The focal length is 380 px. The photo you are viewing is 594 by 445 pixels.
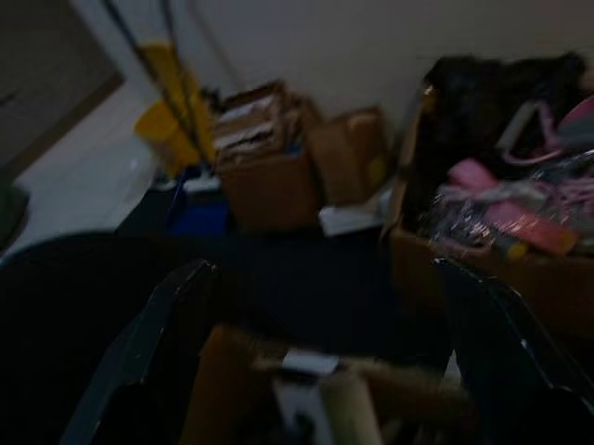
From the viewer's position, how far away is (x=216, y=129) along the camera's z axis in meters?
1.004

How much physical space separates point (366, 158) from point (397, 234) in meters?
0.328

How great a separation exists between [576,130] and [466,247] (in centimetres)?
27.2

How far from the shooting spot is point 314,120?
3.396 ft

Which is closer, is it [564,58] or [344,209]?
[564,58]

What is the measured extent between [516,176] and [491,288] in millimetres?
706

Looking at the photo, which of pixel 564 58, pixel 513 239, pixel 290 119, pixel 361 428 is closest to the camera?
pixel 361 428

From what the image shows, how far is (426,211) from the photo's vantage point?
0.684 metres

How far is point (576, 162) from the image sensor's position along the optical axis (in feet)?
2.095

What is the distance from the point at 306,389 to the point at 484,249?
376 millimetres

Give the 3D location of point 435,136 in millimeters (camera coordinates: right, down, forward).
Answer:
(281, -176, 793)

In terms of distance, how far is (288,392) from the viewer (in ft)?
1.281

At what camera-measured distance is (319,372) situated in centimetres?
35.8

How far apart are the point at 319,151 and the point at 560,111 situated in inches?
19.72

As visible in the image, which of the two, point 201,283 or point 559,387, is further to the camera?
point 201,283

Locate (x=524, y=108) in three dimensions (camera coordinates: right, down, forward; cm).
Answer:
(41.8, -21.1, 70.9)

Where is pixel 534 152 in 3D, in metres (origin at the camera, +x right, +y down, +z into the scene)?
(0.417, -0.123, 0.680)

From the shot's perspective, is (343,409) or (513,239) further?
(513,239)

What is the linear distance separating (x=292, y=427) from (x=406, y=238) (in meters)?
0.380

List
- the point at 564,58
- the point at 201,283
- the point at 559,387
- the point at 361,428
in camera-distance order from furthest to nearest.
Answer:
the point at 564,58
the point at 361,428
the point at 201,283
the point at 559,387

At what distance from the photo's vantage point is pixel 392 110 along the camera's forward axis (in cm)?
102.0

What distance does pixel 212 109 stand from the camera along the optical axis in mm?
1079

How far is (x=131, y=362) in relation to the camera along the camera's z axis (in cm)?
6.7
